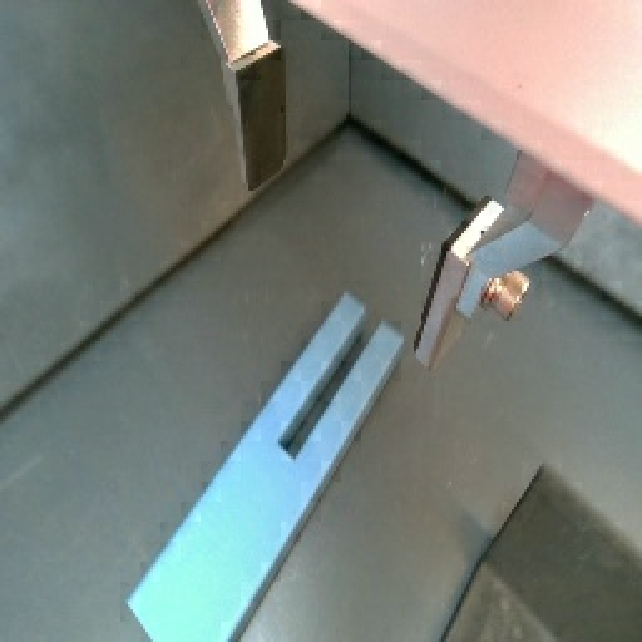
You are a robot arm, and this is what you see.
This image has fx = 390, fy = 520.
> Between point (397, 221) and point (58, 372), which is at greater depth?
Point (397, 221) is farther.
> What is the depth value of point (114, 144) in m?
Close to 0.222 m.
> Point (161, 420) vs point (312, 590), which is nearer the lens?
Point (312, 590), by the look of it.
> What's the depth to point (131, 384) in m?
Depth: 0.215 m.
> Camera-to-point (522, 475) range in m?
0.191 m or so.
